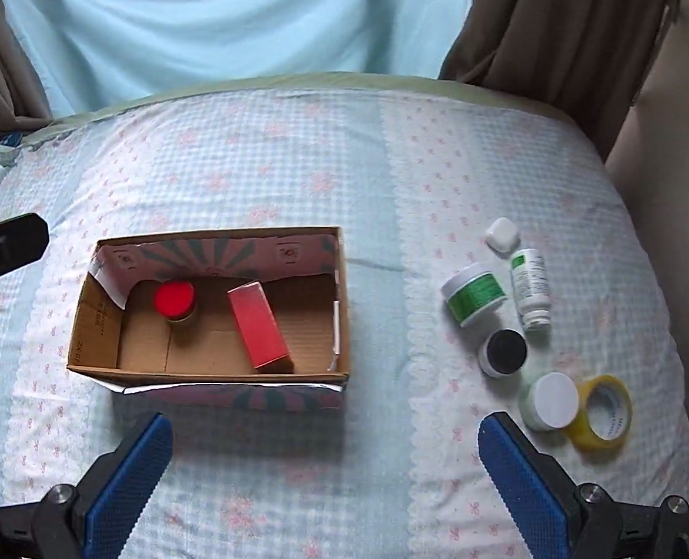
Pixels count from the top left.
1. Does the camera see the point at (374, 454) from a shorter distance than the white bottle at (531, 288)? (yes/no)
Yes
2. Give me the depth of the yellow tape roll at (606, 412). (Unit: centimeters) Number only.
37.7
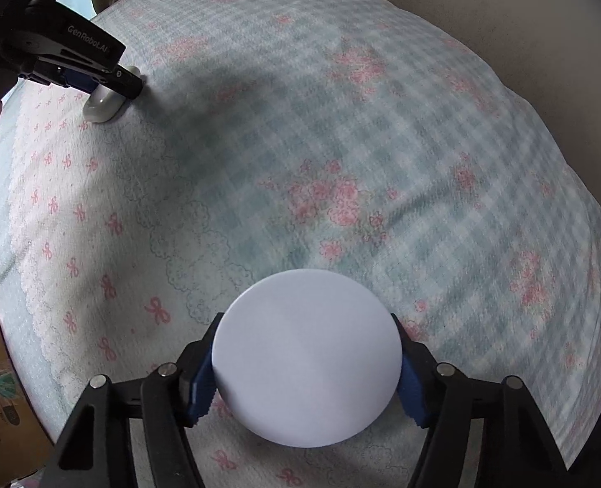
3. Does the camera see the round white jar at (306, 357) from a shorter distance than the point at (104, 372)? (yes/no)
Yes
4. Give me the depth of the point at (212, 112). (Unit: centimeters) Number only.
13.6
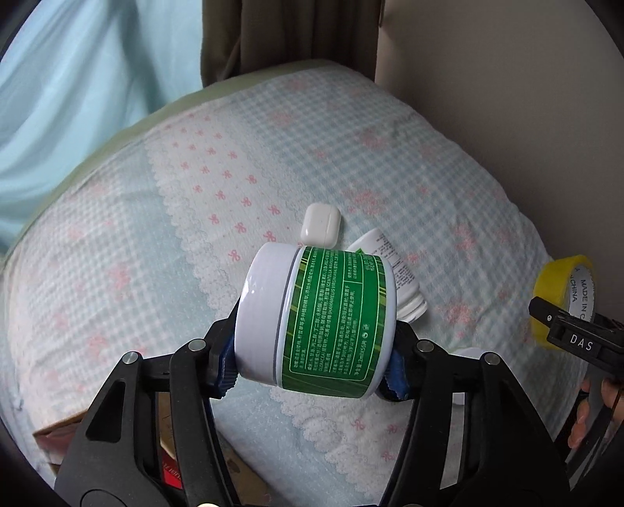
5. Does the camera see the bedspread at (390, 156) from a shorter distance than the green label at (318, 320)? (yes/no)
No
6. Give me the depth of the point at (504, 210). (Unit: centimeters) Number only.
32.4
